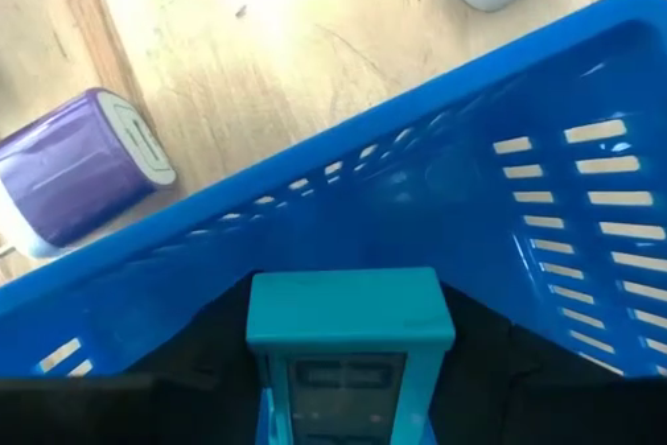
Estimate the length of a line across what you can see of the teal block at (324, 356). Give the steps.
Real span ≈ 3.1 cm
Opposite edges: (258, 356), (444, 356)
Span in pixels = 444 − 258 = 186 px
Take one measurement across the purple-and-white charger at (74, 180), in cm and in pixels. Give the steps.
Real span ≈ 2.7 cm
Opposite edges: (37, 119), (103, 226)
Span in pixels = √((103 − 37)² + (226 − 119)²) = 126 px
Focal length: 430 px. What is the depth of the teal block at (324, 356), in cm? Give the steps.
Distance from the camera = focal length × real span ÷ span in pixels = 430 × 3.1 ÷ 186 = 7.2 cm
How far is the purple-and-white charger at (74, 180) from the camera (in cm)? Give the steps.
Distance from the camera = focal length × real span ÷ span in pixels = 430 × 2.7 ÷ 126 = 9.2 cm
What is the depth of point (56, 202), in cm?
9.2
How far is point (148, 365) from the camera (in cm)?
6.2
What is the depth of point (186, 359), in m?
0.062
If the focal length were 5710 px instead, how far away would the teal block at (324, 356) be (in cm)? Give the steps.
Distance from the camera = focal length × real span ÷ span in pixels = 5710 × 3.1 ÷ 186 = 95.2 cm
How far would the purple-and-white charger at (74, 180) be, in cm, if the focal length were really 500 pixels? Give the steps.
Distance from the camera = focal length × real span ÷ span in pixels = 500 × 2.7 ÷ 126 = 10.7 cm
